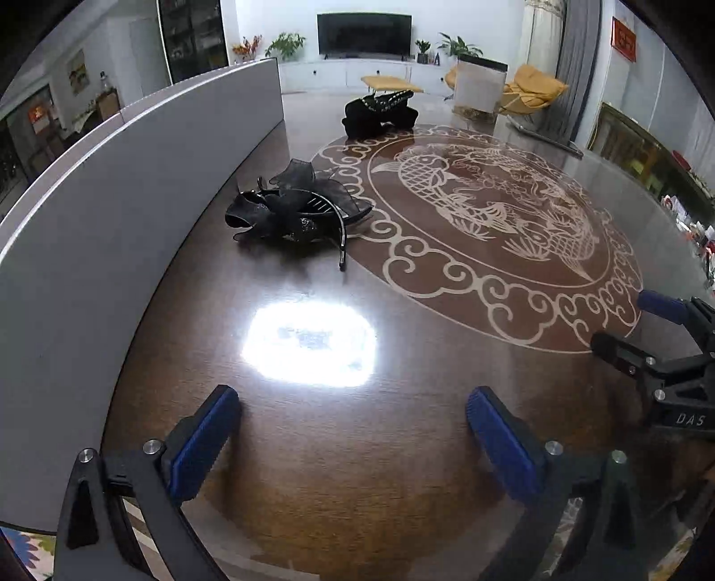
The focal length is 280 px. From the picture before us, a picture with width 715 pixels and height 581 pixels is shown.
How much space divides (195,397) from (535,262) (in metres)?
0.207

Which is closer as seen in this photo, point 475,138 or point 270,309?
point 270,309

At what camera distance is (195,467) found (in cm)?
6.5

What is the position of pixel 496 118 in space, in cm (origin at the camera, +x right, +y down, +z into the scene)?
(23.9, -31.3, 32.3)

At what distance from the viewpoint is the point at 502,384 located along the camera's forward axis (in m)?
0.107

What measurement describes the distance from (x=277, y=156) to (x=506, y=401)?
0.268m

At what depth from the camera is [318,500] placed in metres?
0.084

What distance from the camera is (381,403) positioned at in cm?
10.6

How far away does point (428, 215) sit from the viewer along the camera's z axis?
0.171 metres

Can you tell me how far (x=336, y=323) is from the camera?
127mm

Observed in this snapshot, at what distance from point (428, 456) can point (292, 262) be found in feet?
0.388

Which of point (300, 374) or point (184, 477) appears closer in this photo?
point (184, 477)

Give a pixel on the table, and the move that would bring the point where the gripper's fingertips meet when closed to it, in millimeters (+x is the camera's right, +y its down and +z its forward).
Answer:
[402,447], offset (20, 18, -35)

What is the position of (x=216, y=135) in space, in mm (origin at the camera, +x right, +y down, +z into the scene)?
(-120, -155, 187)

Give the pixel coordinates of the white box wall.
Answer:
(112,215)

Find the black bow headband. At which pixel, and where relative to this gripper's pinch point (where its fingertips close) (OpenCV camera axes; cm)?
(293, 212), offset (-3.1, -8.8, 1.1)

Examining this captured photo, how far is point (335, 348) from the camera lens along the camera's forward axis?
0.120 m

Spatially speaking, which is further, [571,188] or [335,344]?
[571,188]

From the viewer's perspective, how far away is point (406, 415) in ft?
0.335

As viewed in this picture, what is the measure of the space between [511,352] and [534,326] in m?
0.024
